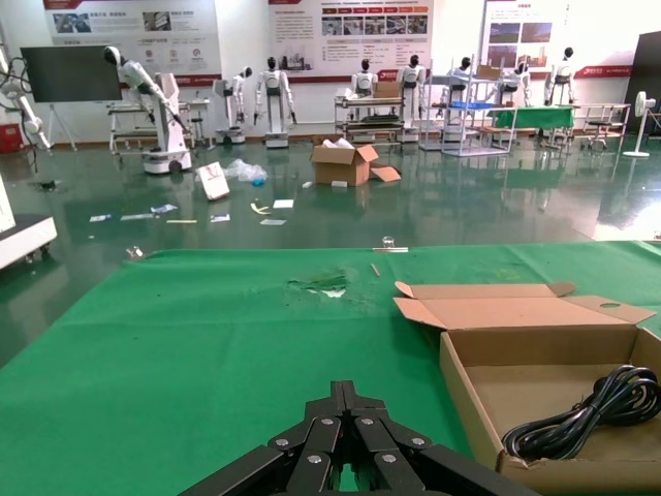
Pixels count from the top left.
closer one (the spot at (362,436), the spot at (287,106)) = spot at (362,436)
the spot at (266,105) depth value (metres) = 5.53
which nearer the spot at (217,144) vs the spot at (107,411) = spot at (107,411)
estimated depth of the spot at (223,239) (metres) = 2.90
3D distance between the spot at (477,59) and the spot at (107,411) (metres) = 5.91
the spot at (477,59) z distance from camera (metres) = 5.25
3D dist the spot at (287,106) to the spot at (362,436) (metres) = 5.72
